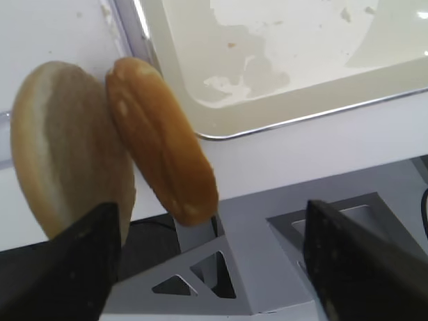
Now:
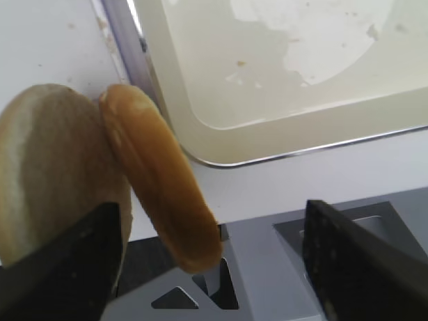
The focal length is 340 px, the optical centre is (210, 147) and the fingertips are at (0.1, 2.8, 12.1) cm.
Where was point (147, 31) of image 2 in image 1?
[147, 16]
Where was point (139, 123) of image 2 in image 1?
[145, 84]
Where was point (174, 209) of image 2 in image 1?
[178, 157]
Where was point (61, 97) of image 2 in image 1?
[73, 72]
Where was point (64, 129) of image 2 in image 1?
[77, 100]
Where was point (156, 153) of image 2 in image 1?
[160, 108]
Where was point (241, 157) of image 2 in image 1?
[234, 131]
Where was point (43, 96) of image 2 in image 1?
[59, 68]
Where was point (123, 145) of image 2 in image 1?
[129, 111]
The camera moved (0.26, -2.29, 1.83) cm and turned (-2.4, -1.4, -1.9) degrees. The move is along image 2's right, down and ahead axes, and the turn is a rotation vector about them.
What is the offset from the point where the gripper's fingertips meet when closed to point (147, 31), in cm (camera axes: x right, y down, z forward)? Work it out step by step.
Same point in image 1: (147, 16)
Lens distortion: small
Without the rotation = (147, 16) rotated by (2.4, 1.4, 1.9) degrees = (159, -2)
Parallax in y = -2 - 31 = -33 px
Pixels from centre = -2 - 147 = -149 px
Depth = (focal length * move down - pixels from centre * move ahead) / parallax = (340 * (-2.29) - (-149) * 1.83) / (-33) = (-778.6 - (-272.67)) / (-33) = -505.93 / (-33) = 15.3 cm
Right of the camera = (x - centre x) * depth / focal length = (147 - 210) * 15.3 / 340 = -2.8 cm
Down from the camera = (y - centre y) * depth / focal length = (31 - 147) * 15.3 / 340 = -5.2 cm
Offset = (right, down, depth) - fingertips = (-2.8, -5.2, 15.3) - (0.1, 2.8, 12.1) = (-2.9, -8.0, 3.2) cm
If I closed now, would that point be between the fingertips? no
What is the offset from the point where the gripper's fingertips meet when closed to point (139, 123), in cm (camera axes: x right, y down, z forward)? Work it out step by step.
Same point in image 1: (145, 84)
Lens distortion: small
Without the rotation = (145, 84) rotated by (2.4, 1.4, 1.9) degrees = (155, 67)
Parallax in y = 67 - 123 = -56 px
Pixels from centre = 67 - 147 = -80 px
Depth = (focal length * move down - pixels from centre * move ahead) / parallax = (340 * (-2.29) - (-80) * 1.83) / (-56) = (-778.6 - (-146.4)) / (-56) = -632.2 / (-56) = 11.3 cm
Right of the camera = (x - centre x) * depth / focal length = (139 - 210) * 11.3 / 340 = -2.4 cm
Down from the camera = (y - centre y) * depth / focal length = (123 - 147) * 11.3 / 340 = -0.8 cm
Offset = (right, down, depth) - fingertips = (-2.4, -0.8, 11.3) - (0.1, 2.8, 12.1) = (-2.5, -3.6, -0.8) cm
If I closed now, would that point be between the fingertips? no
